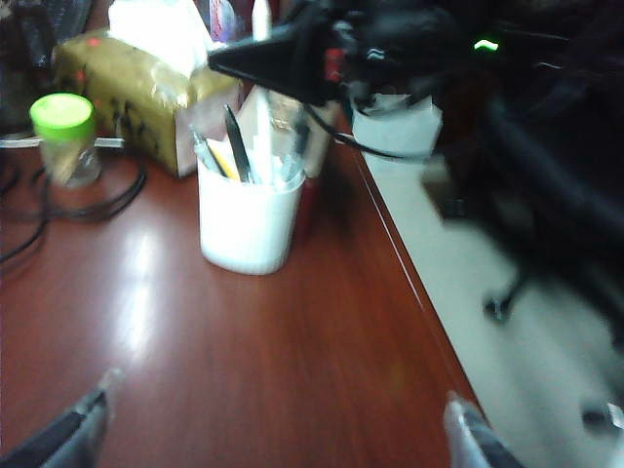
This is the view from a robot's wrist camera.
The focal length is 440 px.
1. How far is the box at pixel x=143, y=101 from the end effector fingertips in cm? Number only.
42.6
2. How far forward along the gripper's axis does the small green-lidded jar at pixel x=61, y=116 sit relative to the gripper's fingertips in cm? Number only.
35.0
3. Please find the distance between the pen holder at pixel x=246, y=218 and the gripper's fingertips. Use cm. Number only.
28.8
4. Left of the end effector or right of it, where's the small green-lidded jar at pixel x=61, y=116?
left
